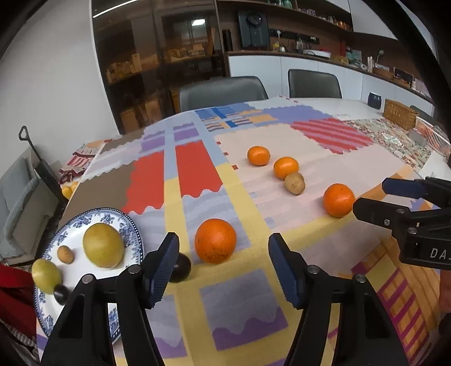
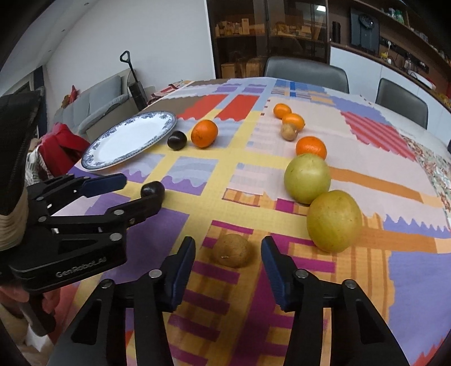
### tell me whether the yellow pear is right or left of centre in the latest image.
Right

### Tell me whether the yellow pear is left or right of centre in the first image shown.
Left

